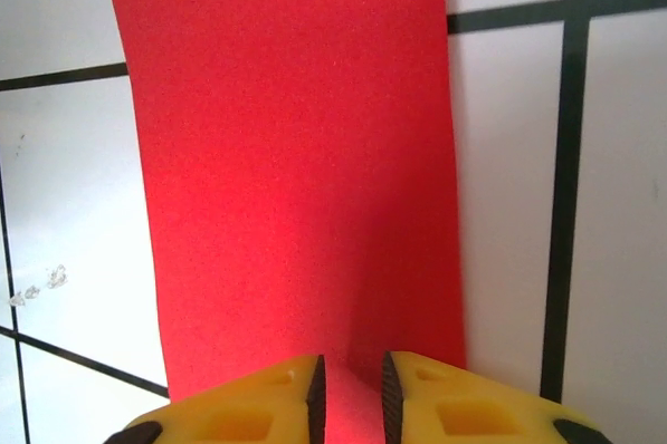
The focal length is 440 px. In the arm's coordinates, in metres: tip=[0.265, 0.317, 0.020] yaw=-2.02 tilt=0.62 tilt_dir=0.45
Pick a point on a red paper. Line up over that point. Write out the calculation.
Red paper: pixel (286, 63)
Where the gripper would land: (374, 359)
Error right in the picture ≈ -0.020 m
Error up in the picture ≈ 0.069 m
Picture right, in the arm's axes = (cos(yaw), sin(yaw)) = (cos(-2.02), sin(-2.02)) = (-0.434, -0.901)
Picture up, in the arm's axes = (-sin(yaw), cos(yaw)) = (0.901, -0.434)
Move = error right * picture right + error up * picture up = -0.020 * (-0.434, -0.901) + 0.069 * (0.901, -0.434) = (0.071, -0.012) m
Goal = tip + move = (0.265, 0.317) + (0.071, -0.012) = (0.336, 0.305) m
Distance to move = sqrt(0.071^2 + (-0.012)^2) = 0.072 m
Already lined up (within 0.02 m)? 0.072 >= 0.02, so no
